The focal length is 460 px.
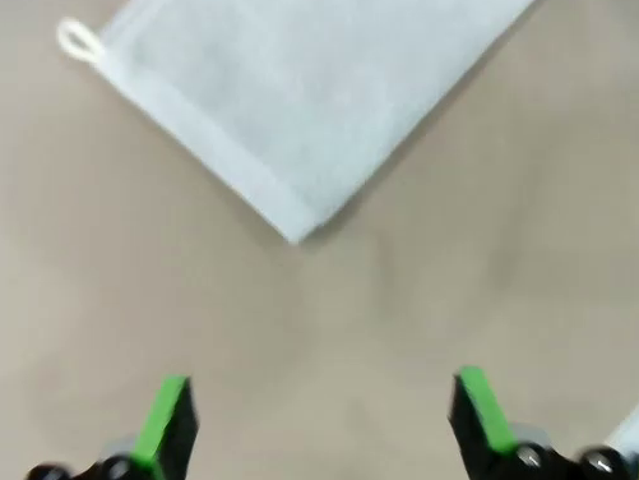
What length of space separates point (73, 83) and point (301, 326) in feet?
0.69

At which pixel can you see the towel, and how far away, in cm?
(324, 55), 26.1 cm

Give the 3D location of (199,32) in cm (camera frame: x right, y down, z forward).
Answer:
(-7.2, -12.5, 25.4)

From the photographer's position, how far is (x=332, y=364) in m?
0.28

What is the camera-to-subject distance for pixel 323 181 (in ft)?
0.88

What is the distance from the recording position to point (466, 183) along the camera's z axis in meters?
0.27

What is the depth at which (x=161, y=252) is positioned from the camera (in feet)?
0.87

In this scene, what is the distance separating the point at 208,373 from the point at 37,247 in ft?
0.45

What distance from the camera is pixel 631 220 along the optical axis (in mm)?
283

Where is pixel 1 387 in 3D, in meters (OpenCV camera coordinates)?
(-0.227, 0.103, 0.264)

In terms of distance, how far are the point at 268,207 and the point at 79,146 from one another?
12.5 centimetres

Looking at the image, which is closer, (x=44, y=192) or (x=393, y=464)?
(x=44, y=192)

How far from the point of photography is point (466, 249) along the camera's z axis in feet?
0.91

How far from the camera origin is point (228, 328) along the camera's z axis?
0.27 m

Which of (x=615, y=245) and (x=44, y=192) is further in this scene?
(x=615, y=245)

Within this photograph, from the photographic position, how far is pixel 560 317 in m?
0.28

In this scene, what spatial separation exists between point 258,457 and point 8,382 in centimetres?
18.5
